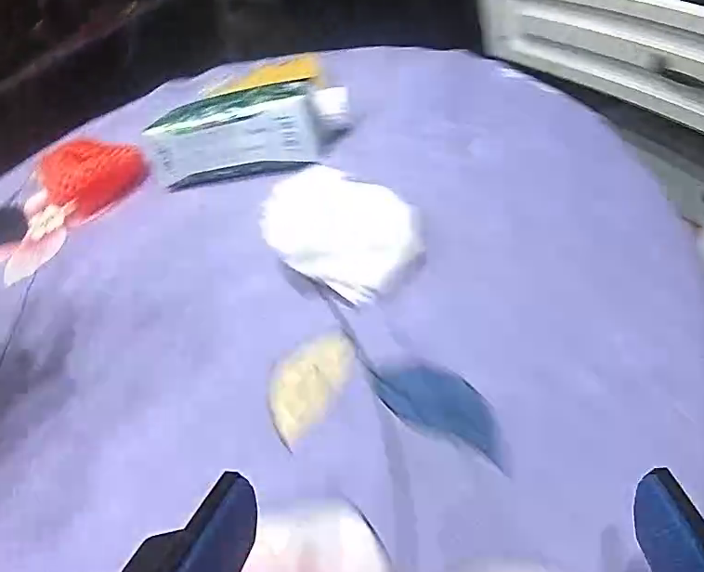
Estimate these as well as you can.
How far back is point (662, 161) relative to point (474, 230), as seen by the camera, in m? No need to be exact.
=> 0.48 meters
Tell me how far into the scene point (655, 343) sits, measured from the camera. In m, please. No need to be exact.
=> 0.18 meters
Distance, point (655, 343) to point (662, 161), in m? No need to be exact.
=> 0.69 meters
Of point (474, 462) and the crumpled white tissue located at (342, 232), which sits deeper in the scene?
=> The crumpled white tissue located at (342, 232)
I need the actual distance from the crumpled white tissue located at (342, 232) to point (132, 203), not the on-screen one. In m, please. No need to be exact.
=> 0.20 meters
